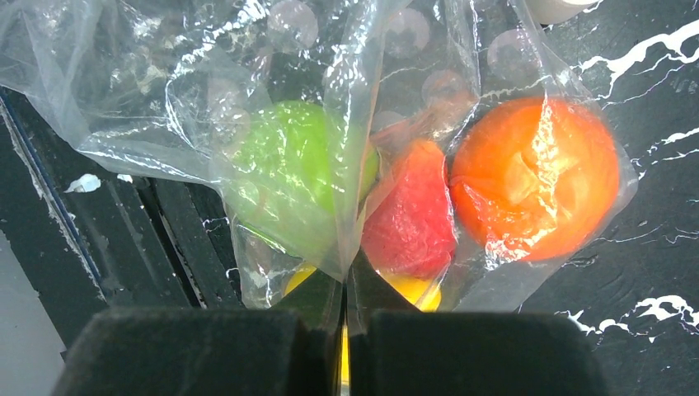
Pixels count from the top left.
The camera sees the spot at pixel x=619, y=305 at a depth of 22.3 cm.
In the comparison between the spot at pixel x=17, y=252 and the spot at pixel x=316, y=319, the closer to the camera is the spot at pixel x=316, y=319.
In camera coordinates, the spot at pixel x=603, y=296 has a depth of 22.3 cm.
Along the camera's viewing axis, the spot at pixel x=307, y=166 is 16.5 cm out.
From where the picture was taken, the spot at pixel x=555, y=230 is about 17.1 cm away.
The spot at pixel x=224, y=249 lies at roughly 25.3 cm from the camera.
